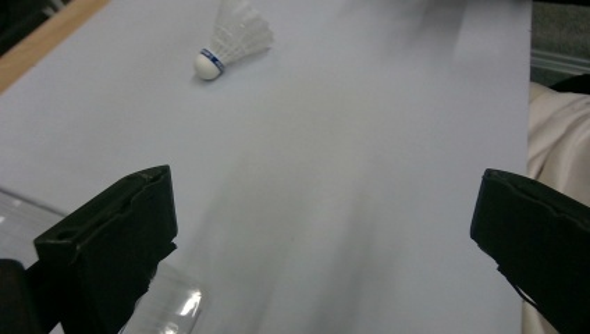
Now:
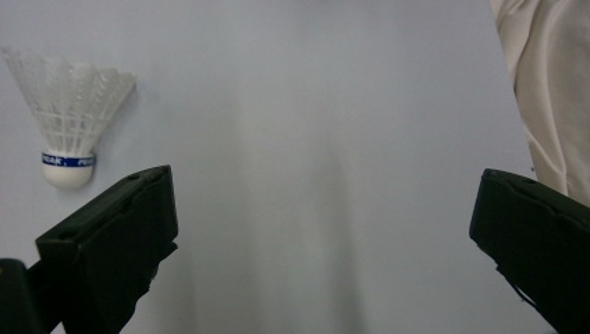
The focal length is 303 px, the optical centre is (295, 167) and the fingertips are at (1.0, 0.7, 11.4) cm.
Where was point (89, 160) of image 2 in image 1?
[221, 67]
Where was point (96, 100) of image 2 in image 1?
[248, 34]
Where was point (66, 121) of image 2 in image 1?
[226, 35]
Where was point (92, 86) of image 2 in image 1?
[252, 24]
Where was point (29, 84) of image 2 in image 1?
[225, 9]
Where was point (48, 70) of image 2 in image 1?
[238, 5]
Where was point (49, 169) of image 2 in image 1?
[200, 57]
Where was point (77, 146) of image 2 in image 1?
[222, 53]
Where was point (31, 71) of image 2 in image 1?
[230, 3]
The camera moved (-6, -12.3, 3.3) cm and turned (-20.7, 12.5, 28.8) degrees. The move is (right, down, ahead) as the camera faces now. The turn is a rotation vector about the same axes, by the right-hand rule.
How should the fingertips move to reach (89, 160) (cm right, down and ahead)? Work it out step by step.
In image 1: (221, 67)
Lens distortion: small
With the camera's turn undone = (221, 67) rotated by (20.7, -12.5, -28.8) degrees = (39, -4)
Shift in y = -4 - 160 = -164 px
Pixels from centre = -4 - 167 = -171 px
Depth = (focal length × move down - pixels from centre × move ahead) / shift = (303 × (-12.3) - (-171) × 3.3) / (-164) = (-3726.9 - (-564.3)) / (-164) = -3162.6 / (-164) = 19.3 cm
Right of the camera = (x - centre x) × depth / focal length = (89 - 295) × 19.3 / 303 = -13.1 cm
Down from the camera = (y - centre y) × depth / focal length = (160 - 167) × 19.3 / 303 = -0.4 cm
From the fingertips = (right, down, depth) - fingertips = (-13.1, -0.4, 19.3) - (1.0, 0.7, 11.4) = (-14.1, -1.1, 7.9) cm
Would the fingertips close on that exact spot? no
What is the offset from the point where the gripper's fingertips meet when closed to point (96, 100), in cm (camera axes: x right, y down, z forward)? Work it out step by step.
In image 1: (248, 34)
Lens distortion: small
With the camera's turn undone = (248, 34) rotated by (20.7, -12.5, -28.8) degrees = (40, -68)
Shift in y = -68 - 100 = -168 px
Pixels from centre = -68 - 167 = -235 px
Depth = (focal length × move down - pixels from centre × move ahead) / shift = (303 × (-12.3) - (-235) × 3.3) / (-168) = (-3726.9 - (-775.5)) / (-168) = -2951.4 / (-168) = 17.6 cm
Right of the camera = (x - centre x) × depth / focal length = (96 - 295) × 17.6 / 303 = -11.6 cm
Down from the camera = (y - centre y) × depth / focal length = (100 - 167) × 17.6 / 303 = -3.9 cm
From the fingertips = (right, down, depth) - fingertips = (-11.6, -3.9, 17.6) - (1.0, 0.7, 11.4) = (-12.6, -4.6, 6.2) cm
Would the fingertips close on that exact spot? no
